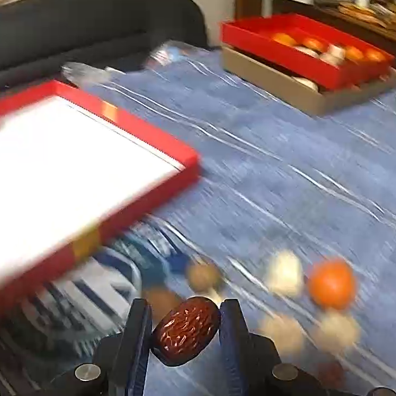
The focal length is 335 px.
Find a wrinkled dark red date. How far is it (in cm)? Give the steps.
Position in the image: (186, 332)
Endpoints: (157, 358), (215, 304)
Size in the image = √((215 − 157)² + (358 − 304)²) = 79 px
True size ≈ 2.8 cm
Depth = focal length × true size ÷ size in the image = 335 × 2.8 ÷ 79 = 11.9 cm
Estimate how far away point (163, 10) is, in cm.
109.8
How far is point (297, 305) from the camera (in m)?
0.215
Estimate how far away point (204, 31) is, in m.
1.248
